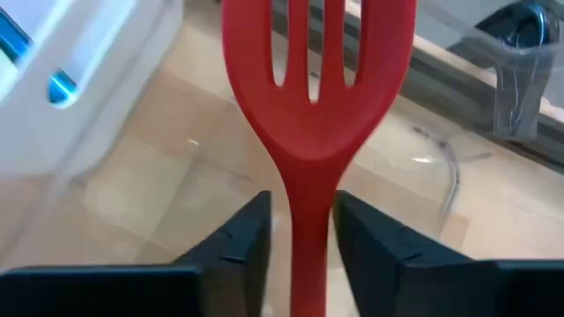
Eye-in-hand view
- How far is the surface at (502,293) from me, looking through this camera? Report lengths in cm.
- Depth: 3.7 cm.
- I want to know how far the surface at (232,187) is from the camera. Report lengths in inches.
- Estimated at 6.4 in.
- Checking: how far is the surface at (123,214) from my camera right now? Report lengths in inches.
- Roughly 6.1 in.
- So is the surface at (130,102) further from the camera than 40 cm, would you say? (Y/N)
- N
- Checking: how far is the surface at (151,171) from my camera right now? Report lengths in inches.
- Estimated at 6.2 in.
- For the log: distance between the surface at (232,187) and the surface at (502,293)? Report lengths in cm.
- Close to 13.7 cm.
